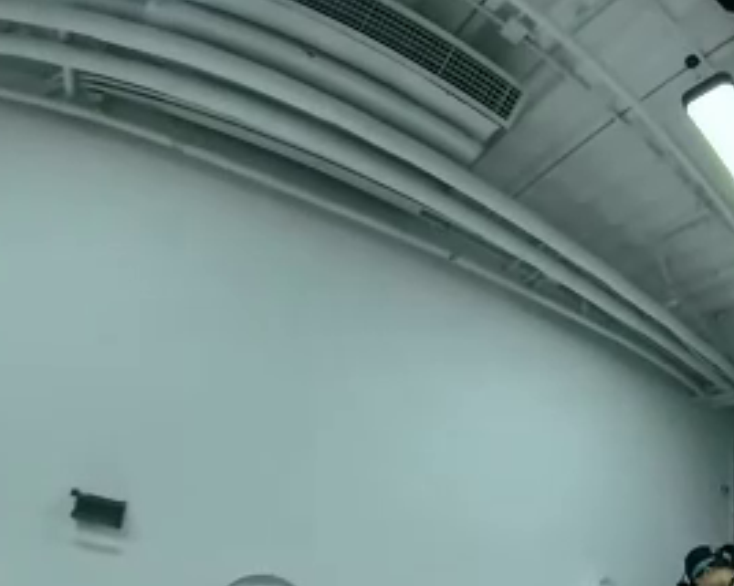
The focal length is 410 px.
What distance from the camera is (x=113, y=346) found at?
1480 mm

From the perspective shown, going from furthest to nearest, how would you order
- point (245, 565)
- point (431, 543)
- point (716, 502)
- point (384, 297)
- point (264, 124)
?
1. point (716, 502)
2. point (384, 297)
3. point (264, 124)
4. point (431, 543)
5. point (245, 565)

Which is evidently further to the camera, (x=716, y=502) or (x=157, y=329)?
(x=716, y=502)

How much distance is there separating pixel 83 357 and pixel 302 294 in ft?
2.901

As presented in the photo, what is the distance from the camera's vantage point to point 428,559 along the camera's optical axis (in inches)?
58.40

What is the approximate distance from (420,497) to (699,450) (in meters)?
2.690

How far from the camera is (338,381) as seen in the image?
1.719 metres

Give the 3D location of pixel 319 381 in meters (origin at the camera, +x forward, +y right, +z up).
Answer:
(1.689, -0.202, -0.355)

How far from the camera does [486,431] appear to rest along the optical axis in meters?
1.863

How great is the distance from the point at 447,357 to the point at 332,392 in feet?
2.003

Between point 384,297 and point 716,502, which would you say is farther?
point 716,502

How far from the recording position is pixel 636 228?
213.2cm

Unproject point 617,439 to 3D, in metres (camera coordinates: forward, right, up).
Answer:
(2.195, 1.585, -0.864)

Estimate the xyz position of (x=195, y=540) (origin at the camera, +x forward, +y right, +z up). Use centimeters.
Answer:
(126.7, -64.4, -82.1)

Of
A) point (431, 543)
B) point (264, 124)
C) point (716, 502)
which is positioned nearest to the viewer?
point (431, 543)

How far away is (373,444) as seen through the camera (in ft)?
5.399

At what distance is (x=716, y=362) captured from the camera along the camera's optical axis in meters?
2.226

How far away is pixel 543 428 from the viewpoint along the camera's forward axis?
6.579ft

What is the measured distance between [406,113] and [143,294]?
1213mm

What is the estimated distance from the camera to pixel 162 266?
167.5 centimetres

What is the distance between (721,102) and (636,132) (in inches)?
22.69

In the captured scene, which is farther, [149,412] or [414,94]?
[414,94]

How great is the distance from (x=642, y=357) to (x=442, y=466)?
1.964 metres
